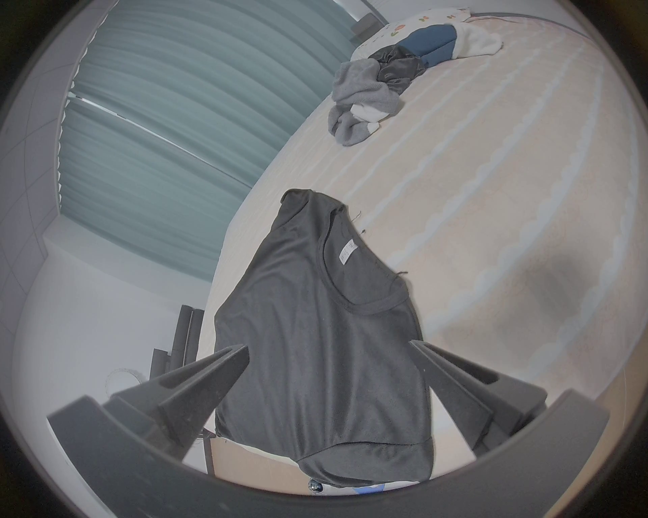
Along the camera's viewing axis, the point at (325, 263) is 10 inches out.
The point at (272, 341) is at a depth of 11 inches.
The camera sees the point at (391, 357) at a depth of 6 inches.
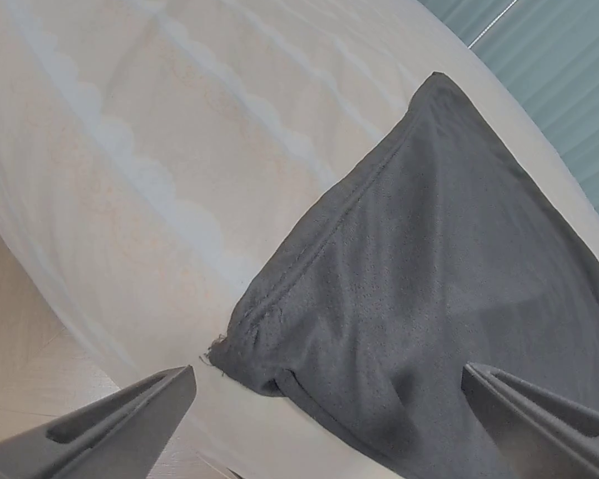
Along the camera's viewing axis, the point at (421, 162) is 8 inches out.
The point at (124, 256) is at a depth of 4 inches.
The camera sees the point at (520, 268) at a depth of 8 inches.
